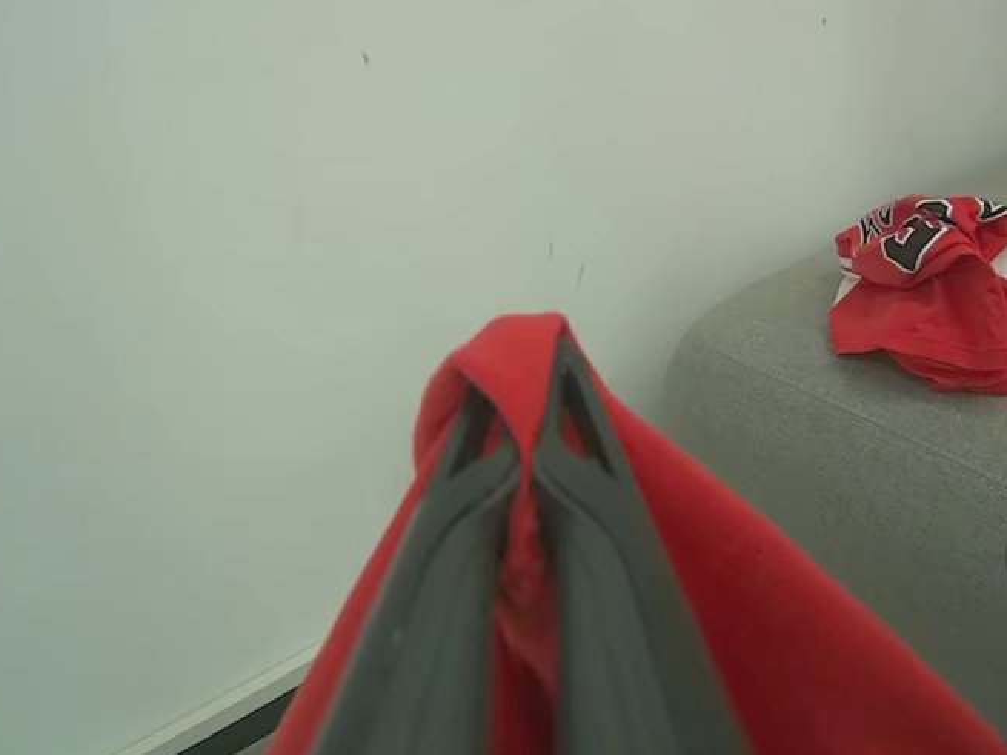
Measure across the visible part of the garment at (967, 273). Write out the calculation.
Physical span ~ 13.8 cm
Endpoints: (956, 388), (976, 196)
Span in pixels = sqrt((976 - 956)**2 + (388 - 196)**2) = 193 px
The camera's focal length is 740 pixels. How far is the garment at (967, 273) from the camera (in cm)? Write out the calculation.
Distance = focal length * physical span / span in pixels = 740 * 13.8 / 193 = 52.9 cm
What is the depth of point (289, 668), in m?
0.68
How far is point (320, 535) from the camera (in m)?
0.68
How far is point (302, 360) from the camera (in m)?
0.62
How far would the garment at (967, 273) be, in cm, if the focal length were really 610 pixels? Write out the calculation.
Distance = focal length * physical span / span in pixels = 610 * 13.8 / 193 = 43.6 cm
